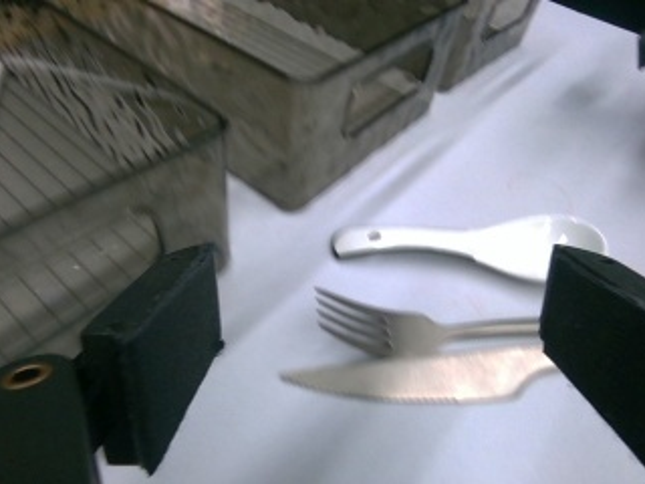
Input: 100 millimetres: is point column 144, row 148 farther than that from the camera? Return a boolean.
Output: true
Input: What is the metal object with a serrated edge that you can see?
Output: It is a knife.
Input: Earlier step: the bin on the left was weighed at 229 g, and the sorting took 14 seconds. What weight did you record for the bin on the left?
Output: 229 g
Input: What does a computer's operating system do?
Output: It manages the computer's hardware and lets other programs run.
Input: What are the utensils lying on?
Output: A plain white surface
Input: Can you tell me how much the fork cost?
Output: No, I can't tell what the fork cost from what I see.
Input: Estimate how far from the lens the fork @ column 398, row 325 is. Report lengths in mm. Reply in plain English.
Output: About 194 millimetres from the camera.
